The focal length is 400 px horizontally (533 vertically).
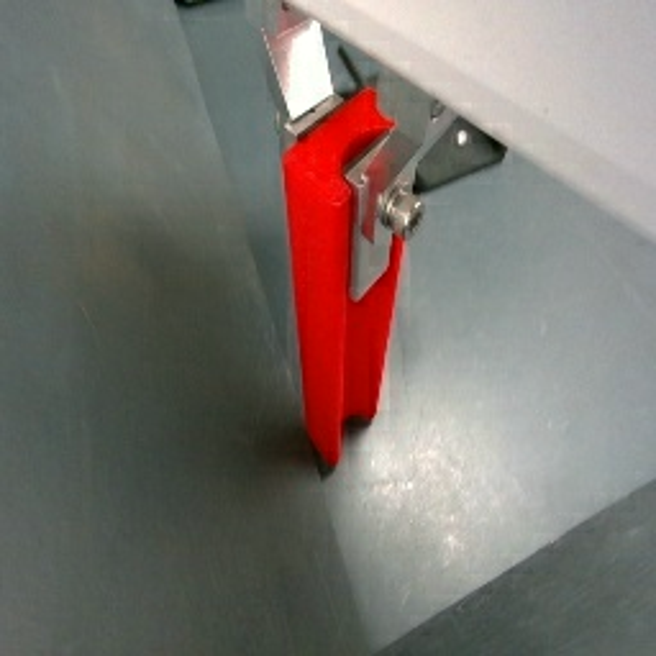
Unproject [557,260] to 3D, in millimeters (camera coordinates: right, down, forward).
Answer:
(179, -38, 300)

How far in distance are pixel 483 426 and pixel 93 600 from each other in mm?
213

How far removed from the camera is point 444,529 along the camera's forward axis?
0.22 meters

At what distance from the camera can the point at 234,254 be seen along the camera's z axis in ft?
0.91

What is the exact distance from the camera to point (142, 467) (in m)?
0.16

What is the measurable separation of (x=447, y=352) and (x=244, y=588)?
0.562 feet

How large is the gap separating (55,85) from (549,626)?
0.34m

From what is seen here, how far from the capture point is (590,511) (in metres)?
0.23

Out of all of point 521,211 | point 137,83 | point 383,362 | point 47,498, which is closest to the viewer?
point 47,498

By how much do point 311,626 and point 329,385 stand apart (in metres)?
0.08

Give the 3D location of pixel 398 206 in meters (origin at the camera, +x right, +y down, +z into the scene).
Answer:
(0.022, -0.026, 0.113)

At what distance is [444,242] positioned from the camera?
308 mm

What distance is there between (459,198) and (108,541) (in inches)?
11.73

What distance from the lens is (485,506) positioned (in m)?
0.23

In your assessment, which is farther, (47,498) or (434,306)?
(434,306)

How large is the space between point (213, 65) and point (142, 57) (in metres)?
0.09

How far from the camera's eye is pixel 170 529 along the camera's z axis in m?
0.15

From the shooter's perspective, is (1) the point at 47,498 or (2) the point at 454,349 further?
(2) the point at 454,349

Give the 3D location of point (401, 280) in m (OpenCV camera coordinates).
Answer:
(0.059, -0.026, 0.293)

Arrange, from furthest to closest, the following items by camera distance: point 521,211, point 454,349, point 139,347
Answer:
point 521,211, point 454,349, point 139,347

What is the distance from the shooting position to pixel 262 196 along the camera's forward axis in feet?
1.08

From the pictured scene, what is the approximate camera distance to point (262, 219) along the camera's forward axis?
12.57 inches
